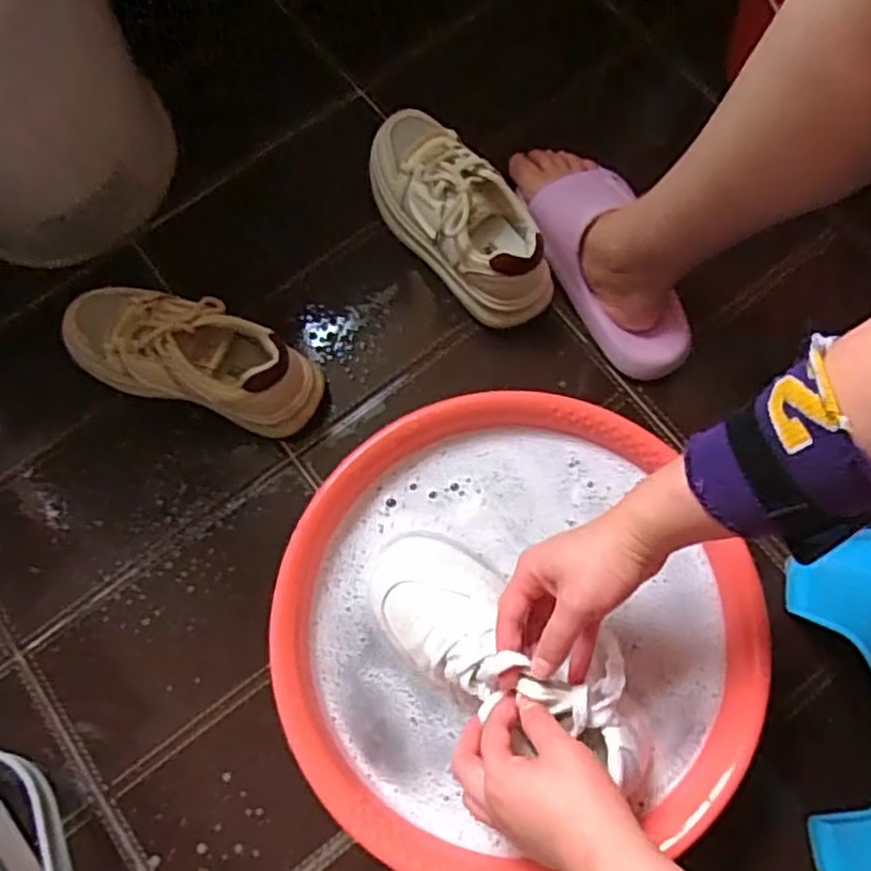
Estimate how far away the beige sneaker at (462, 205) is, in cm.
69.3
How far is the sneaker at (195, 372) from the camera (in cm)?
65.6
